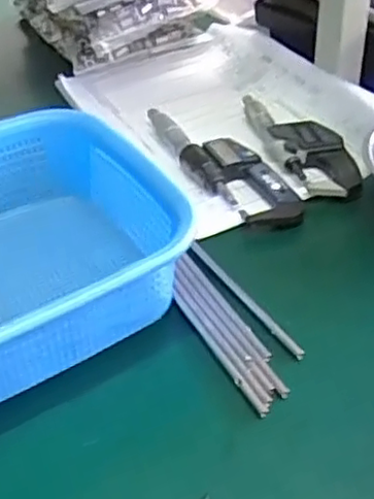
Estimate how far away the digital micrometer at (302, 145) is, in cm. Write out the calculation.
Endpoints: (249, 94), (355, 196)
Actual size ≈ 12.3 cm
Size in pixels = √((355 − 249)² + (196 − 94)²) = 147 px
Focal length ≈ 700 px
Depth = focal length × actual size / size in pixels = 700 × 12.3 / 147 = 58.6 cm
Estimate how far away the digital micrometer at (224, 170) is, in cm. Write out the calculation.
Endpoints: (151, 109), (297, 225)
Actual size ≈ 15.3 cm
Size in pixels = √((297 − 151)² + (225 − 109)²) = 186 px
Depth = focal length × actual size / size in pixels = 700 × 15.3 / 186 = 57.6 cm
